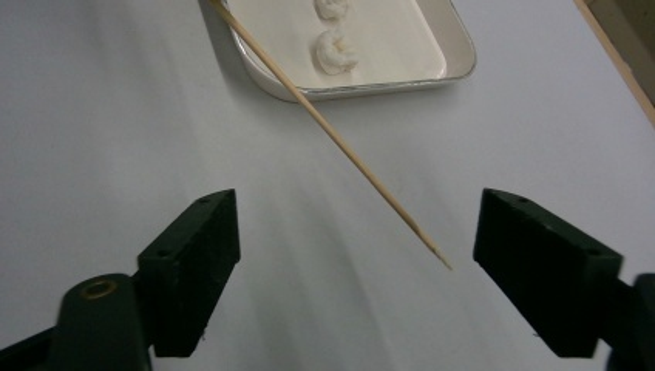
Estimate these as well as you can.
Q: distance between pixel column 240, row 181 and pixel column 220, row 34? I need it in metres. 0.076m
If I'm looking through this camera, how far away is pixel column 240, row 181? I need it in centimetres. 13.8cm
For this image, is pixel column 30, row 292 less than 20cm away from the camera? yep
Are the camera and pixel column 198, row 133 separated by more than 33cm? nope
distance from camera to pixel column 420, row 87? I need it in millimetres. 184mm
